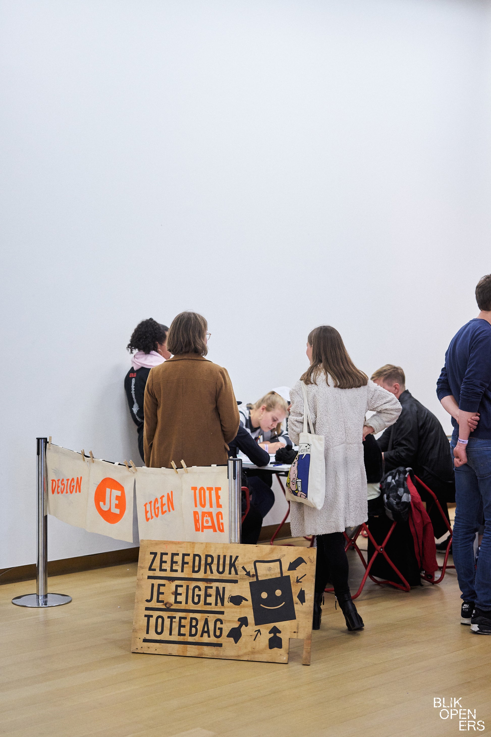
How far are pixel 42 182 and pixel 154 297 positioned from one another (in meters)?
1.04

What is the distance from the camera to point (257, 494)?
15.7 ft

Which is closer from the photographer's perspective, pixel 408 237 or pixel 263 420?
pixel 263 420

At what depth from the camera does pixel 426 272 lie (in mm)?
6898

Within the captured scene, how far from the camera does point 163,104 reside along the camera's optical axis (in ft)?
16.8

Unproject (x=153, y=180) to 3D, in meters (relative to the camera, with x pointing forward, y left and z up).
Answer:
(5.07, 0.63, 1.28)

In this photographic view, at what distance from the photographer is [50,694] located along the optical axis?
273 centimetres

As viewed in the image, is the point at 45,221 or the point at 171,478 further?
the point at 45,221

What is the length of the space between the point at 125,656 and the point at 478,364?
1.98 metres

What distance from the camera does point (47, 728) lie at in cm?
244

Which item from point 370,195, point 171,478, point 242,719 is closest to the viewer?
point 242,719

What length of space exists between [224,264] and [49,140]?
1515 millimetres

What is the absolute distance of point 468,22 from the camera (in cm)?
707

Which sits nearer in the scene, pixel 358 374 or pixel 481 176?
pixel 358 374

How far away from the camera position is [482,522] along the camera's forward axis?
4.12m

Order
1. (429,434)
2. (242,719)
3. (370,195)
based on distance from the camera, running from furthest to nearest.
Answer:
(370,195) > (429,434) > (242,719)

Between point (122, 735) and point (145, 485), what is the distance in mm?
1214

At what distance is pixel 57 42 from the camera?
4.63m

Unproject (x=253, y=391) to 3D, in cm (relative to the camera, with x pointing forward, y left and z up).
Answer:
(564, -6, -18)

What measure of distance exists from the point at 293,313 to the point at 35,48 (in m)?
2.64

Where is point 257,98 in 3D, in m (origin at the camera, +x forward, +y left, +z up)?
(5.63, -0.09, 2.05)

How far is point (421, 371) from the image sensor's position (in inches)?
271

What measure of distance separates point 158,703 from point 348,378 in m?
1.59
